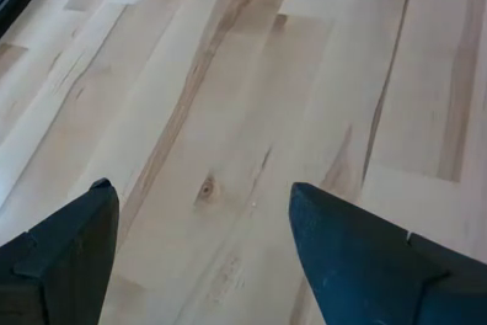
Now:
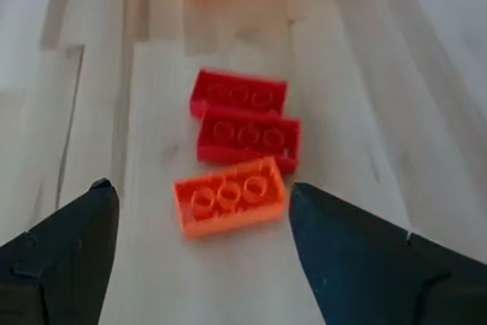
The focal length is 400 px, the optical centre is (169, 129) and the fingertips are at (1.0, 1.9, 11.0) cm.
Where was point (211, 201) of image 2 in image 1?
out of view
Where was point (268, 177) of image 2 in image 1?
out of view
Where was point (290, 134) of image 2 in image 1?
out of view
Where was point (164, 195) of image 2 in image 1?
out of view
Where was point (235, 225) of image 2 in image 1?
out of view
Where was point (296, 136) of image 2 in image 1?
out of view
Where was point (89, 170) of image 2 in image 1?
[413, 126]
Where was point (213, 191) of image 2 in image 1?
out of view
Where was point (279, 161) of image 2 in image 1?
out of view
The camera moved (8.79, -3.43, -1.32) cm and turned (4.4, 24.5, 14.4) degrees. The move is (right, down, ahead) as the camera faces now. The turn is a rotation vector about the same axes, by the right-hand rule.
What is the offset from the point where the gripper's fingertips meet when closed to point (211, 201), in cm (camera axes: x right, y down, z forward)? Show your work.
Match in image 1: out of view, so can't triangulate
Depth by eye ~ 23.6 cm
Right of the camera = (x - centre x) * depth / focal length = (211 - 169) * 23.6 / 400 = 2.5 cm
Down from the camera = (y - centre y) * depth / focal length = (201 - 129) * 23.6 / 400 = 4.2 cm
From the fingertips = (right, down, depth) - fingertips = (2.5, 4.2, 23.6) - (1.0, 1.9, 11.0) = (1.5, 2.3, 12.6) cm
Between the fingers? no
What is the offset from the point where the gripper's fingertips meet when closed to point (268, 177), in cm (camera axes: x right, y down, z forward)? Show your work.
Match in image 1: out of view, so can't triangulate
Depth by eye ~ 24.5 cm
Right of the camera = (x - centre x) * depth / focal length = (268 - 169) * 24.5 / 400 = 6.1 cm
Down from the camera = (y - centre y) * depth / focal length = (177 - 129) * 24.5 / 400 = 2.9 cm
From the fingertips = (right, down, depth) - fingertips = (6.1, 2.9, 24.5) - (1.0, 1.9, 11.0) = (5.1, 1.0, 13.5) cm
Between the fingers? no
